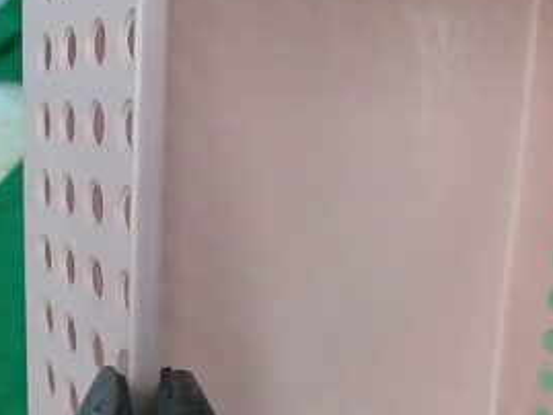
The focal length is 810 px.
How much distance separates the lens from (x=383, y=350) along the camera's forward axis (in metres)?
0.281

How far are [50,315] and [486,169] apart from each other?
17.9 centimetres

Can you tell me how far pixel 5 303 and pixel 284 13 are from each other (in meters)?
0.399

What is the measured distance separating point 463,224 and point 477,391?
0.064 metres

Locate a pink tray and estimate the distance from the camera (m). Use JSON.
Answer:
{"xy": [340, 185], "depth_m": 0.267}

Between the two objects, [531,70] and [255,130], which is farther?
[531,70]

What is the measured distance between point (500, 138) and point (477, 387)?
92 millimetres

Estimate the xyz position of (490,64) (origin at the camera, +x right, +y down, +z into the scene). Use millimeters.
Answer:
(74, -49, 297)

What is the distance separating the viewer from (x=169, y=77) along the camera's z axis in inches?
9.07

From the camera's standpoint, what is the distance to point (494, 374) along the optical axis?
31.2 cm

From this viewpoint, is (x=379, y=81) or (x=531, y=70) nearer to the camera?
(x=379, y=81)

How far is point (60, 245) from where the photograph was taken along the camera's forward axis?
167 mm

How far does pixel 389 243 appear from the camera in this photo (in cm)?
28.0

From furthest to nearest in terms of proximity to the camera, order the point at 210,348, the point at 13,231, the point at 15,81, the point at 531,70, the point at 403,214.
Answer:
the point at 15,81
the point at 13,231
the point at 531,70
the point at 403,214
the point at 210,348

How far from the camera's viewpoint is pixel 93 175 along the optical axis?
5.90 inches

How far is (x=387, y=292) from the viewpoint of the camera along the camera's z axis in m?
0.281

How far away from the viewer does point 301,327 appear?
0.261 meters

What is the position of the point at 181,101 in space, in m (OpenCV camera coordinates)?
(-0.028, -0.030, 0.233)
